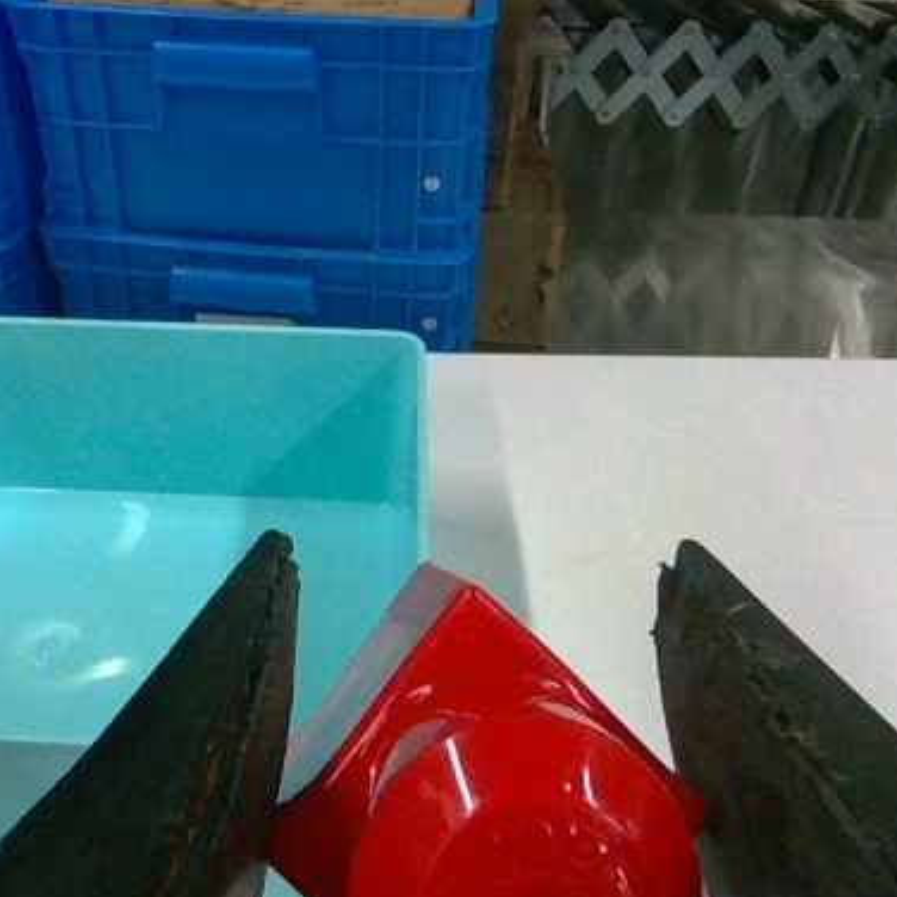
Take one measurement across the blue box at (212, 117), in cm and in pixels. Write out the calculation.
Actual size ≈ 30.0 cm
Edge pixels: (44, 131), (484, 96)
Size in pixels = sqrt((484 - 44)^2 + (131 - 96)^2) = 441 px
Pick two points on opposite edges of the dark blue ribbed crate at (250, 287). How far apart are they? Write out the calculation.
Actual size ≈ 30.7 cm
Edge pixels: (58, 275), (472, 301)
Size in pixels = sqrt((472 - 58)^2 + (301 - 275)^2) = 415 px
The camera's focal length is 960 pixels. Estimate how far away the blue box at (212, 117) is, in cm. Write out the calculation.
Distance from the camera = focal length * actual size / size in pixels = 960 * 30.0 / 441 = 65.3 cm
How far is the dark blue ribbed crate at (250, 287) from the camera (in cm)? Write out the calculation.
Distance from the camera = focal length * actual size / size in pixels = 960 * 30.7 / 415 = 71.0 cm
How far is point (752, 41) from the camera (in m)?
1.474
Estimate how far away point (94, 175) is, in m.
0.666
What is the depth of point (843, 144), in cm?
219.0
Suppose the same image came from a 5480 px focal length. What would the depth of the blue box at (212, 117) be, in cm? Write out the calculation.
Distance from the camera = focal length * actual size / size in pixels = 5480 * 30.0 / 441 = 372.8 cm
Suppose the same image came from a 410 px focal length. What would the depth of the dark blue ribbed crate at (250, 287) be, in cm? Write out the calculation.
Distance from the camera = focal length * actual size / size in pixels = 410 * 30.7 / 415 = 30.3 cm
